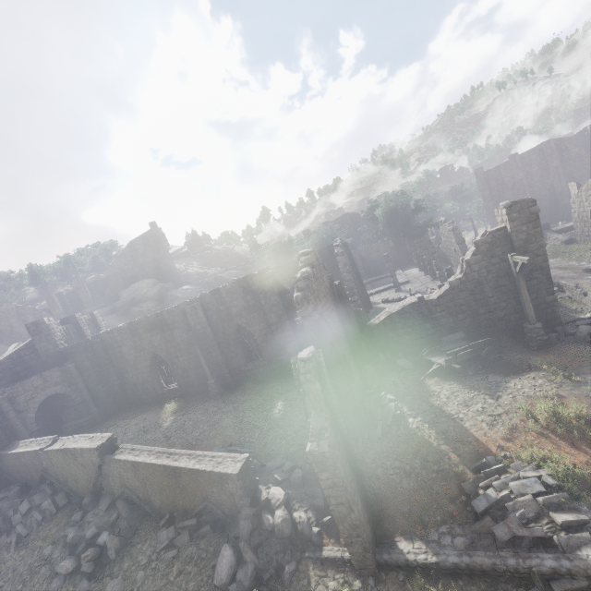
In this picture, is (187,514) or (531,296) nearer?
(187,514)

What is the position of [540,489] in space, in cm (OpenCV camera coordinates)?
(654, 519, 789)

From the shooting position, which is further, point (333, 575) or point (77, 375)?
point (77, 375)

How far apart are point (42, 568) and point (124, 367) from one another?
1348 centimetres

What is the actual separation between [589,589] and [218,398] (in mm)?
17658

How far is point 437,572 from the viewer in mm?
7430

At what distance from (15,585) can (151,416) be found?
9.67 m

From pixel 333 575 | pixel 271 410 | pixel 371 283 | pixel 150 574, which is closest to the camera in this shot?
pixel 333 575

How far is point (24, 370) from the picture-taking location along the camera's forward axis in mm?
22219

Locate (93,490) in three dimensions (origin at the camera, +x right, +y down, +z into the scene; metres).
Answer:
(-8.69, 8.41, 12.73)

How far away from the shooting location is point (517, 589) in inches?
264

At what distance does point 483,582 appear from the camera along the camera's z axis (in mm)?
7023

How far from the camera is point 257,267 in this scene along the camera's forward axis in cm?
6606

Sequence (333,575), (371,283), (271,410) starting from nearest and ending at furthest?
(333,575) < (271,410) < (371,283)

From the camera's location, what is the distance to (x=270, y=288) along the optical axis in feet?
61.1

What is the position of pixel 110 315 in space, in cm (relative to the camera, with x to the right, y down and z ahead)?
(-2943, 316, 4697)

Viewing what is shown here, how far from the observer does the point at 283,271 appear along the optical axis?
28.6 meters

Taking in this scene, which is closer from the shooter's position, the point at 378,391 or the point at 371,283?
the point at 378,391

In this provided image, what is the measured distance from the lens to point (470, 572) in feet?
23.6

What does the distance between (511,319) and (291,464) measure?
13.9m

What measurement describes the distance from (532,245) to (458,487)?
12.4 m

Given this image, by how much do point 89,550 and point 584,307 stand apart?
26.1 meters

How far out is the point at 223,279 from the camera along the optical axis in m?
56.5
